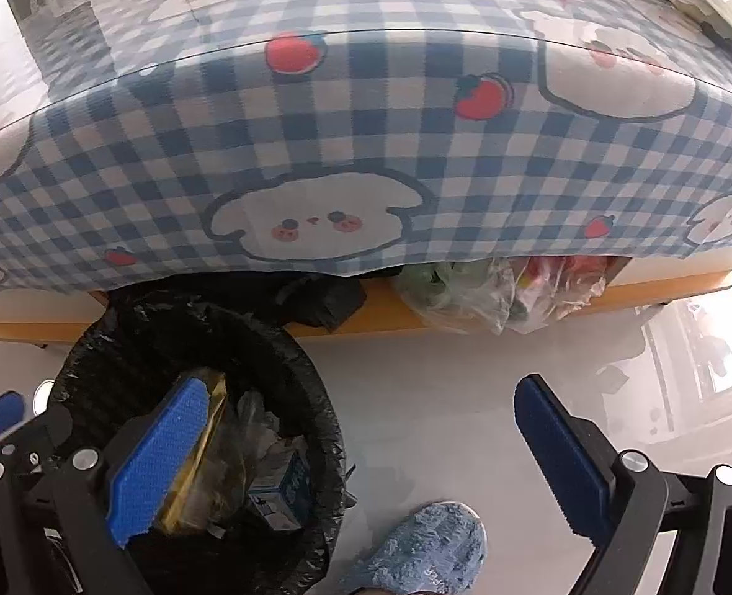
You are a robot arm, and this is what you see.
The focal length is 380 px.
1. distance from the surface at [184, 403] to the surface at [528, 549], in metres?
Around 0.523 metres, point to point.
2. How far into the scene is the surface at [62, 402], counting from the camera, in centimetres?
About 25.9 centimetres.
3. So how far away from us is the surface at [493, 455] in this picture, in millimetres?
Depth: 477 millimetres.
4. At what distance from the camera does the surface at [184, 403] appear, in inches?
3.8 inches, roughly.
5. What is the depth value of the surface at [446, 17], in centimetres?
12.7 centimetres.
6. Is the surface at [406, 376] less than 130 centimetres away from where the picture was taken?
yes
